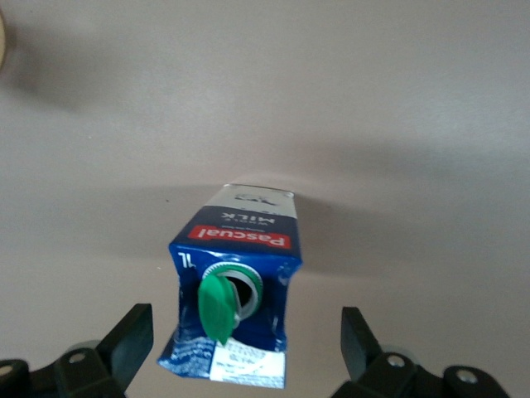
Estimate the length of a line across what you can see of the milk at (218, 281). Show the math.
Actual size ≈ 5.8 cm
Edges: (178, 276), (287, 290)
Size in the image = √((287 − 178)² + (290 − 276)²) = 110 px
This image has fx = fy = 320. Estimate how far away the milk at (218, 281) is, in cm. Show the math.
Distance from the camera = focal length × actual size ÷ size in the image = 320 × 5.8 ÷ 110 = 16.9 cm
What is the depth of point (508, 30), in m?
0.31
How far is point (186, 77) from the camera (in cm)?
32.9
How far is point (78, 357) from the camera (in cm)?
10.3
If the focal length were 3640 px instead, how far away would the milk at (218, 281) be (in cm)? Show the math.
Distance from the camera = focal length × actual size ÷ size in the image = 3640 × 5.8 ÷ 110 = 191.9 cm
